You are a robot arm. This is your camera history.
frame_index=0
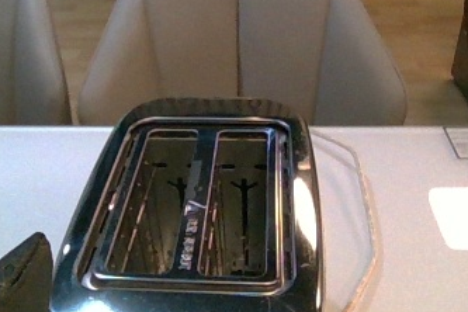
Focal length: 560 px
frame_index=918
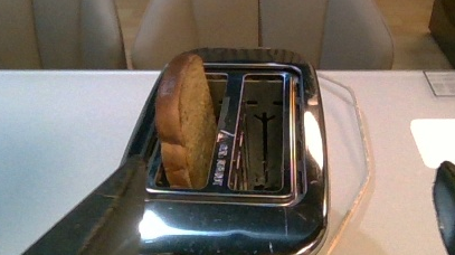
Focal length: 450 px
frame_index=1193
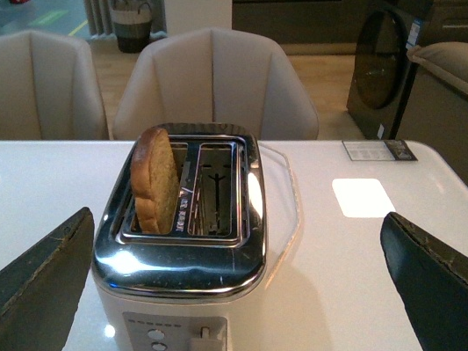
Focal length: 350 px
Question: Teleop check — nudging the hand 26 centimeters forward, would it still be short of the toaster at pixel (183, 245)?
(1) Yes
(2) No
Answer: (2)

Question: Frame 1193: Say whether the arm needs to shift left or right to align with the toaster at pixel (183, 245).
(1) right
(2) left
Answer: (2)

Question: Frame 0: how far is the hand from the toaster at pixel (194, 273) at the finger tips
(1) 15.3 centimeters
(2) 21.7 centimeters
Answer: (2)

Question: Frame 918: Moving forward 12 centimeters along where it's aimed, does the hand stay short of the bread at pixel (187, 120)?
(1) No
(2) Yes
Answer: (2)

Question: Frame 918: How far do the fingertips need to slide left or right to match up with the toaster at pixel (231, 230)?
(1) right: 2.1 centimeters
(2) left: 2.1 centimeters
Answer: (2)

